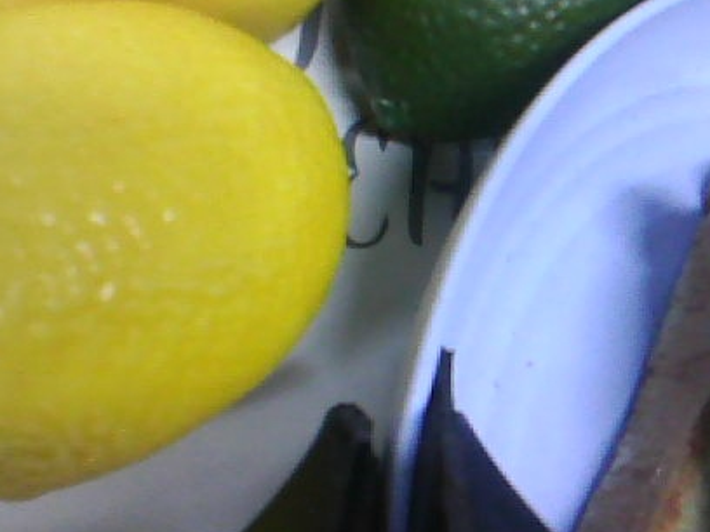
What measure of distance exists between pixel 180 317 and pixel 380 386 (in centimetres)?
7.1

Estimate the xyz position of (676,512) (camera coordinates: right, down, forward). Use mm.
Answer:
(56, 43, 147)

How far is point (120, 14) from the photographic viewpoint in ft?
0.353

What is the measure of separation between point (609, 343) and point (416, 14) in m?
0.078

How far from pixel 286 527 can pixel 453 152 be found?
0.406 feet

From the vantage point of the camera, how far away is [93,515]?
0.137m

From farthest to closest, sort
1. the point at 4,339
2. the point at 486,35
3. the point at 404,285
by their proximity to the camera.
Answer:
the point at 404,285
the point at 486,35
the point at 4,339

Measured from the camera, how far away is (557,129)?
0.160 m

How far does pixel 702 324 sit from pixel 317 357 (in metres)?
0.076

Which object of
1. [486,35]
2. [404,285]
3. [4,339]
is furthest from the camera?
[404,285]

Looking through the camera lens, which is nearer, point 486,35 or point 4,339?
point 4,339

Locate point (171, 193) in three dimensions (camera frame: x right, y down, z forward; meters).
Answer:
(-0.021, -0.008, 0.101)

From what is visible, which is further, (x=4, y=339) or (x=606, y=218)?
(x=606, y=218)

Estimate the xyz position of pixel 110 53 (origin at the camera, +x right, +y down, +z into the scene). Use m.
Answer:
(-0.028, -0.025, 0.102)

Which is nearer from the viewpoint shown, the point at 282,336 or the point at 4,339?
the point at 4,339

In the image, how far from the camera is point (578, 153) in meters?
0.171

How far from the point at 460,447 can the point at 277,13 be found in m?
0.077

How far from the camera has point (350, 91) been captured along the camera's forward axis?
0.186m

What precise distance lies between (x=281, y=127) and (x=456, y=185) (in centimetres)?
8.6

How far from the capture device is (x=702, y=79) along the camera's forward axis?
0.182 metres

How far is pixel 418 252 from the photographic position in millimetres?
182

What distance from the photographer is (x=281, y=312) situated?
4.46 inches

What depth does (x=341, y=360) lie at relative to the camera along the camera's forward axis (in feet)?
0.542
